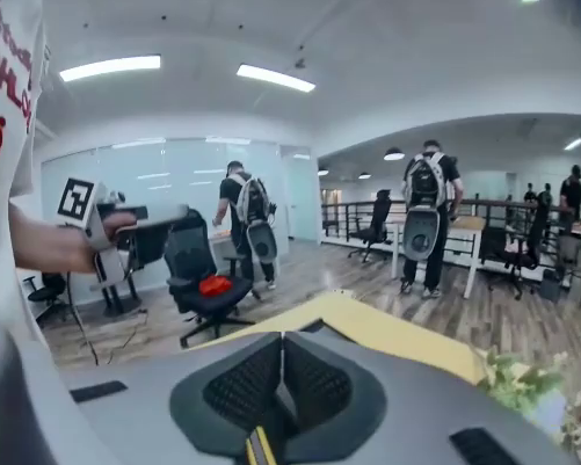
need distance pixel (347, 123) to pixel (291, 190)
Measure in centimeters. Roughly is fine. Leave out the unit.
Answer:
191
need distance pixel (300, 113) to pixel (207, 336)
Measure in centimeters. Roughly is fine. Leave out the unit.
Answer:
451
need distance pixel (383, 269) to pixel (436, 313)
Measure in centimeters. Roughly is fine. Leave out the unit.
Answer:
113
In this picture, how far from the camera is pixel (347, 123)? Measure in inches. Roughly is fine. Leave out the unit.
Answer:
128
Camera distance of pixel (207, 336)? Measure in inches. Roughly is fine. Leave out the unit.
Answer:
49
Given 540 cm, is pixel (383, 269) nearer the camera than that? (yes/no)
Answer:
yes
